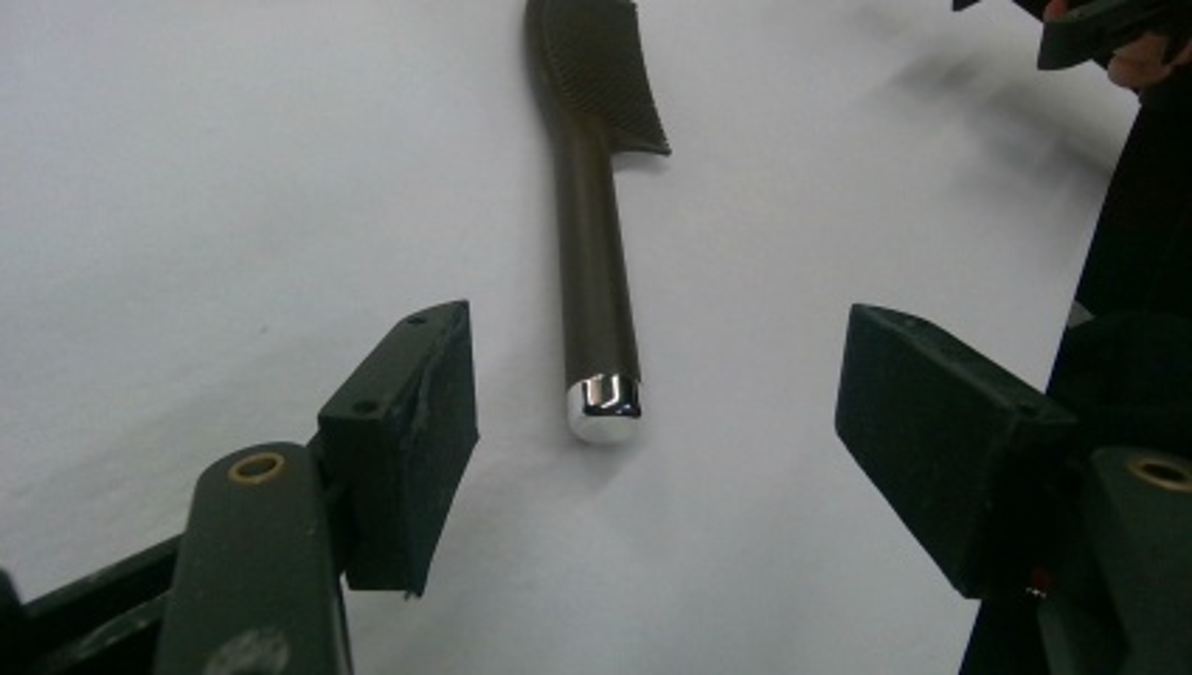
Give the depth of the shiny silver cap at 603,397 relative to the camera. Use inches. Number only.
5.8
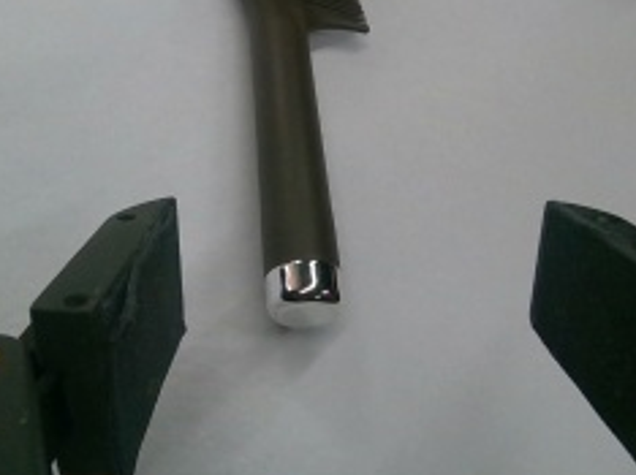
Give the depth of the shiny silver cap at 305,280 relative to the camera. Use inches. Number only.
5.5
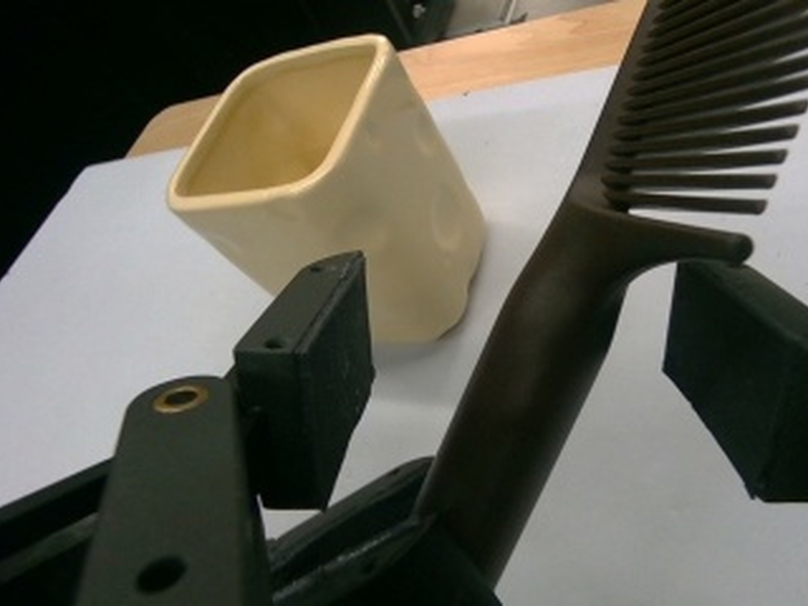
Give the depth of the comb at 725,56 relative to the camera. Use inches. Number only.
3.6
